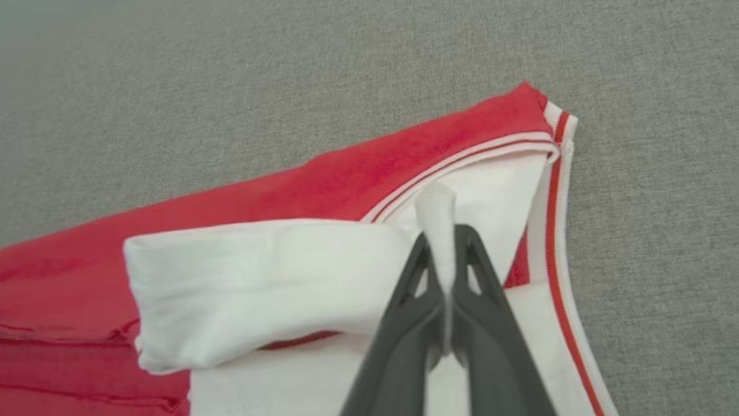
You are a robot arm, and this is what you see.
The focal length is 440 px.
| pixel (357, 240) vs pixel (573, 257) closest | pixel (357, 240) |
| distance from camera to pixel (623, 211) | 15.8 centimeters |
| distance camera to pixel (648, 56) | 18.4 centimeters |
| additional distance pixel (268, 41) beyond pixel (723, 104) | 12.0 centimeters |
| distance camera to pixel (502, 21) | 22.4 centimeters |
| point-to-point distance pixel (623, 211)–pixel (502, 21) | 12.4 centimeters |
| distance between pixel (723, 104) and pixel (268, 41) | 24.9 centimeters |
